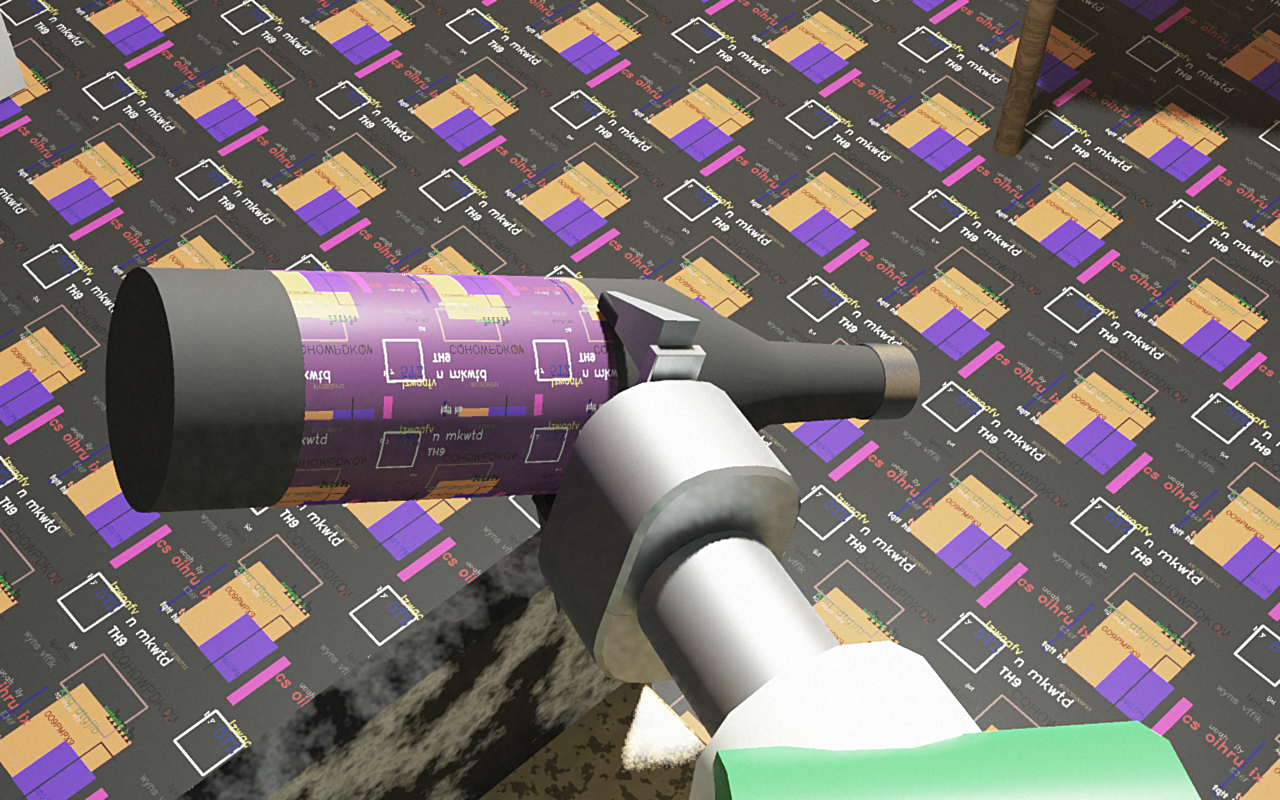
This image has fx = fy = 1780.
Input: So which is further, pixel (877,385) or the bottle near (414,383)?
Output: pixel (877,385)
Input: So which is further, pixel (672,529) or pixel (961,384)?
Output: pixel (961,384)
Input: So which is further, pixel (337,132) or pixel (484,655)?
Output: pixel (337,132)
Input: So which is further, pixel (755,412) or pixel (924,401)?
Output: pixel (924,401)
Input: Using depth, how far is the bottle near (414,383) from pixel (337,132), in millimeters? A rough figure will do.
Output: 1392
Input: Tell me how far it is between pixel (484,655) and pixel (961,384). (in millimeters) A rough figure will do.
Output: 1120
